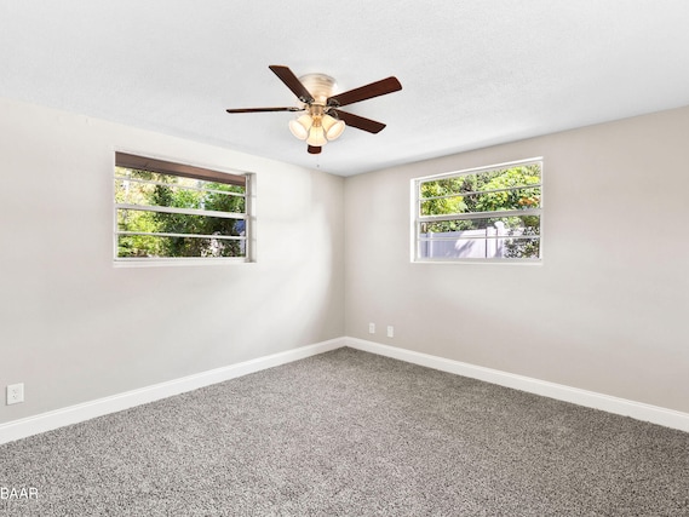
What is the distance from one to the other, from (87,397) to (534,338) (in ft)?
12.0

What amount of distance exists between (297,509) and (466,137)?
9.82 ft

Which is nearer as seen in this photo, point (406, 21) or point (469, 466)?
point (406, 21)

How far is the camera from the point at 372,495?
1.89 metres

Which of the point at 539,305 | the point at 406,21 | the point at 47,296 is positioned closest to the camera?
the point at 406,21

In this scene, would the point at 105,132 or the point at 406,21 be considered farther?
the point at 105,132

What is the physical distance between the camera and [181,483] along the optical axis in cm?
195

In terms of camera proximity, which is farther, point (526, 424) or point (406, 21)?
point (526, 424)

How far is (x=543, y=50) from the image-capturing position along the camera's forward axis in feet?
6.18

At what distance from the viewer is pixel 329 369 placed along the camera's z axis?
390cm

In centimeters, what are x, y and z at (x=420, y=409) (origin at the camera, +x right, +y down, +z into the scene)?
(59, 119, 294)

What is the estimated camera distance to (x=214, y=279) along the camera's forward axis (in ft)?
11.4

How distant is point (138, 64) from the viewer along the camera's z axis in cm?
195

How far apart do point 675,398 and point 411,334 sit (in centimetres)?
218

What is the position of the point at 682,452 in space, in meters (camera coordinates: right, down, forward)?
(2.05, 1.18, 2.36)

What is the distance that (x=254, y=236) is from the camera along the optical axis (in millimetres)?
3848

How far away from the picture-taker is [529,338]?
3.35 m

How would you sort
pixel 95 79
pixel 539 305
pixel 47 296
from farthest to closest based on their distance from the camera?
pixel 539 305 > pixel 47 296 > pixel 95 79

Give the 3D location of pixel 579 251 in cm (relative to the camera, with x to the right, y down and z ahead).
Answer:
(189, -6, 308)

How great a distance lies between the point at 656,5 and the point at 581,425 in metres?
2.51

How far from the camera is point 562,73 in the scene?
2130 mm

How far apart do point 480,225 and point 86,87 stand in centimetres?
341

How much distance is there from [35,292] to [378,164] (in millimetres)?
3284
